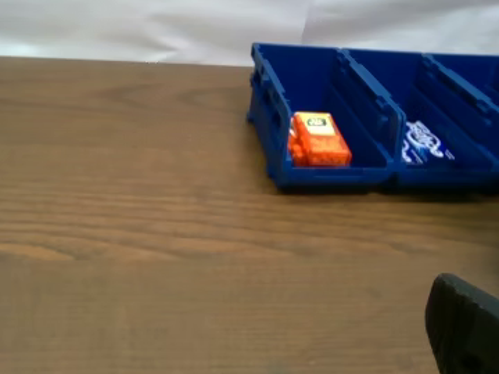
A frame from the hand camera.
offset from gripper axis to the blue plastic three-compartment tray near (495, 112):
23.9 cm to the right, 8.4 cm down
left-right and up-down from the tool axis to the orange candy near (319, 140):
8.5 cm to the right, 10.6 cm down
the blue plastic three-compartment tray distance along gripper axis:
30.4 cm
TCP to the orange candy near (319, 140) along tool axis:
28.3 cm
